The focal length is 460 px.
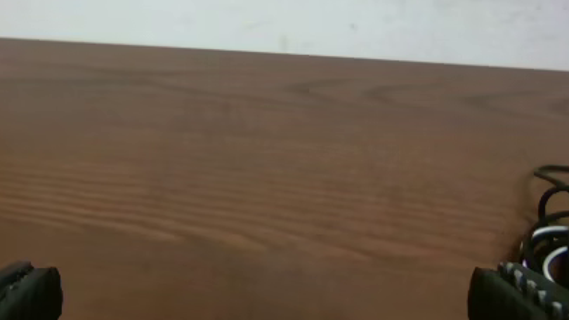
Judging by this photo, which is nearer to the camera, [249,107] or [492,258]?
[492,258]

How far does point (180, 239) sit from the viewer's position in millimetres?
330

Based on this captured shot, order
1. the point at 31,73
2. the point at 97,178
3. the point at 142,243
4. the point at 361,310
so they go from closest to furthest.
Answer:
the point at 361,310 < the point at 142,243 < the point at 97,178 < the point at 31,73

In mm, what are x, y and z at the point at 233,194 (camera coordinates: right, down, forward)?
(-41, 27, 372)

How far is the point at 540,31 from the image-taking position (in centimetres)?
55.5

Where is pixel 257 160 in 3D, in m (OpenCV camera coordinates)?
(-0.024, 0.000, 0.411)

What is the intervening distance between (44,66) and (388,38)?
0.439 m

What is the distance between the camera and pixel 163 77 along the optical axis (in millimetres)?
541

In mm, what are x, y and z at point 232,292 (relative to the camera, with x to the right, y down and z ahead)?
(-33, 84, 296)

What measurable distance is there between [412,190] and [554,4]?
0.335 m

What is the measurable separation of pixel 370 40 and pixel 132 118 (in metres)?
0.311

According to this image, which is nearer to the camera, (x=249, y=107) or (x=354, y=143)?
(x=354, y=143)

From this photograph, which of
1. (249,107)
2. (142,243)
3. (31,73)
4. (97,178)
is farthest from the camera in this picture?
(31,73)

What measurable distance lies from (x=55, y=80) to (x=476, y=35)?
51.7 cm

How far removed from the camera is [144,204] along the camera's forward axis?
0.359 metres

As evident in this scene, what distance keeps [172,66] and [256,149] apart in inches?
8.41

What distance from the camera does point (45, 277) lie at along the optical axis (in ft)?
0.288

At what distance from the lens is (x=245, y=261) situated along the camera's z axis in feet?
1.038

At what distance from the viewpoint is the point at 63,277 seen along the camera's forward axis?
299 millimetres

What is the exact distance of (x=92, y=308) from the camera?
0.924ft

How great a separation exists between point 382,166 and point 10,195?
1.025ft

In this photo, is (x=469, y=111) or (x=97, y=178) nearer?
(x=97, y=178)

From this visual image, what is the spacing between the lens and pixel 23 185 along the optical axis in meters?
0.371
